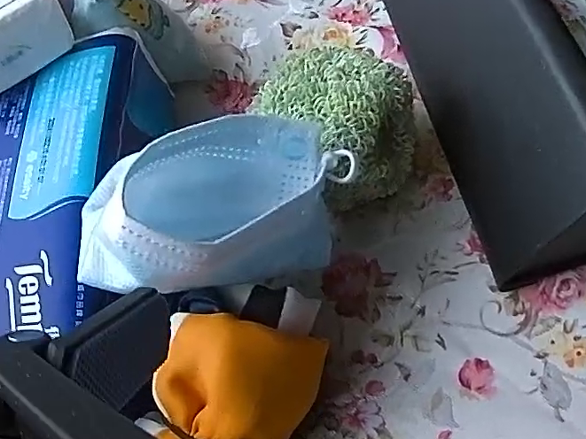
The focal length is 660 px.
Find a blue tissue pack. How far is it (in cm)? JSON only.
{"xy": [23, 173], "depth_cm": 21.5}
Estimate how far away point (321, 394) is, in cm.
21.7
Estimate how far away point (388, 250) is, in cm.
24.2
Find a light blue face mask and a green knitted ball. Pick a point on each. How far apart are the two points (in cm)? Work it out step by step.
Light blue face mask: pixel (213, 204), depth ≈ 18.2 cm
Green knitted ball: pixel (345, 120), depth ≈ 21.7 cm
Gap in the image plane ≈ 4.3 cm
Depth gap = 21.7 - 18.2 = 3.5 cm
Straight-line distance = sqrt(gap in the image plane^2 + depth gap^2) = sqrt(4.3^2 + 3.5^2) = 5.5 cm
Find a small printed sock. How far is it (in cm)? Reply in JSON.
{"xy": [134, 19], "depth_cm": 25.5}
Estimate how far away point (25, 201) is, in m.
0.209
